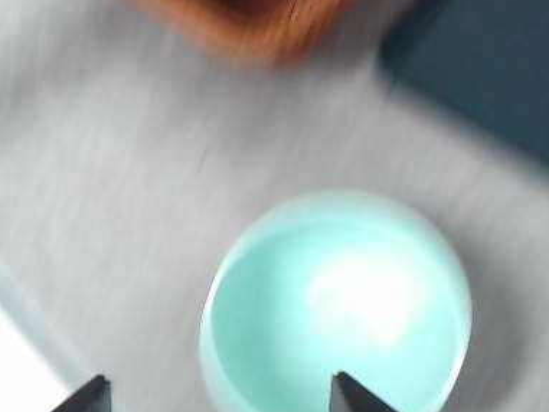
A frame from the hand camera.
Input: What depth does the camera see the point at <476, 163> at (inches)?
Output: 14.2in
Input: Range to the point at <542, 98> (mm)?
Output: 362mm
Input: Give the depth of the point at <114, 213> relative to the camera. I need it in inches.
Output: 16.4in
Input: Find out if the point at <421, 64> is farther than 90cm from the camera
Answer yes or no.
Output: no
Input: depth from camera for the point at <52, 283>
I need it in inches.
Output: 16.1in
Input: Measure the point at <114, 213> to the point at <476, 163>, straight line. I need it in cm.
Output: 22.0cm
